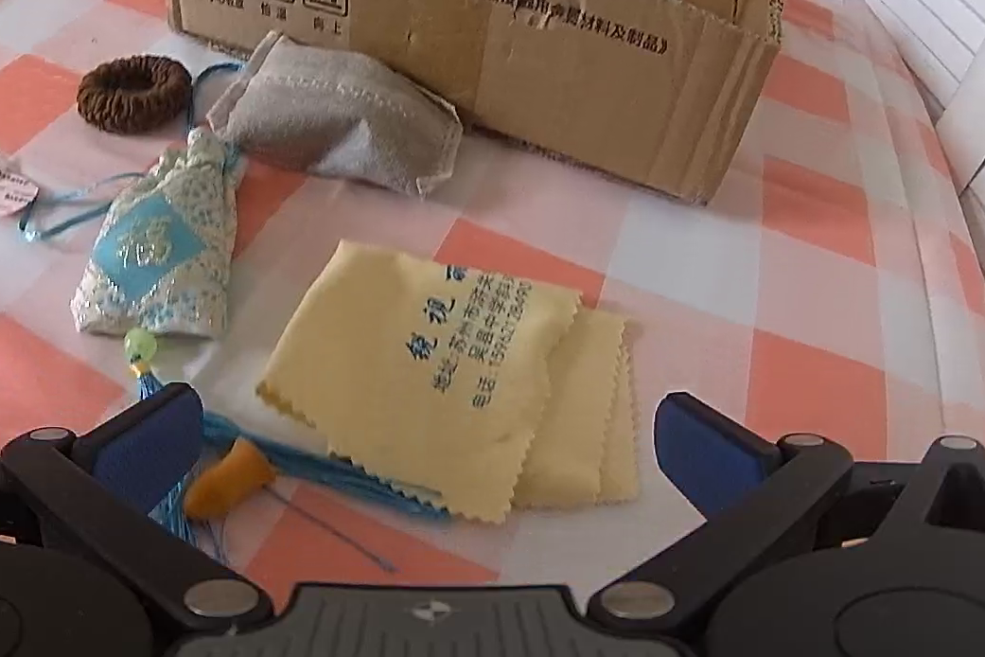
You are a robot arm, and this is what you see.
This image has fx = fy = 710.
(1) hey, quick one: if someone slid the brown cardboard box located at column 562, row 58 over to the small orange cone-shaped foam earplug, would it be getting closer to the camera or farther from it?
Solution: closer
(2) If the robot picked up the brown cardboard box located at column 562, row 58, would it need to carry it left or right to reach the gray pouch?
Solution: left
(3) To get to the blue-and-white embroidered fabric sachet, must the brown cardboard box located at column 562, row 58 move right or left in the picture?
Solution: left
